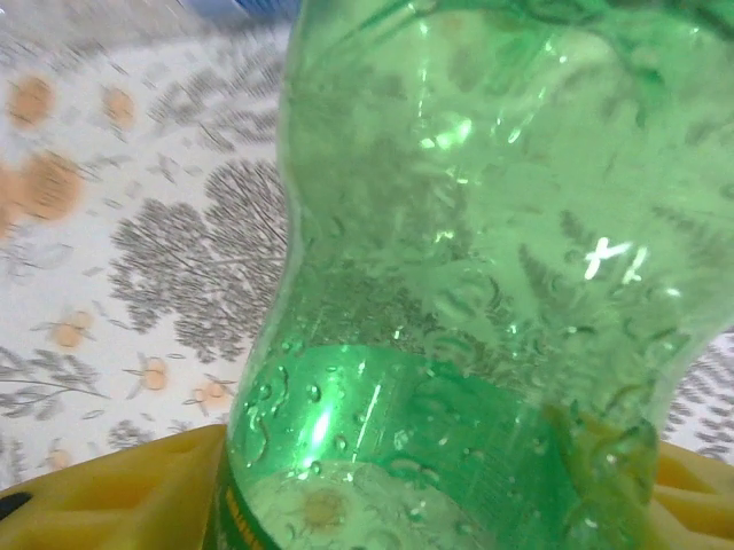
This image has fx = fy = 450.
<question>Camera-to-spot at (29, 329) range?
(a) 208mm
(b) 146mm
(c) 299mm</question>
<answer>(a) 208mm</answer>
<question>Work out how far the spot at (215, 500) is from the spot at (221, 532).</question>
<answer>5mm</answer>
<question>The spot at (672, 401) and the spot at (215, 500): which one is nearer to the camera?
(a) the spot at (672, 401)
(b) the spot at (215, 500)</question>
<answer>(b) the spot at (215, 500)</answer>
<question>is the camera less than 100mm away from the spot at (359, 101)
(a) Yes
(b) No</question>
<answer>(b) No</answer>
<question>Need depth of the spot at (716, 297) from the camera.
(a) 287mm
(b) 154mm</question>
<answer>(b) 154mm</answer>
<question>Order the spot at (30, 297) and the spot at (221, 532) by distance to the camera: which is closest?
(a) the spot at (221, 532)
(b) the spot at (30, 297)</question>
<answer>(a) the spot at (221, 532)</answer>
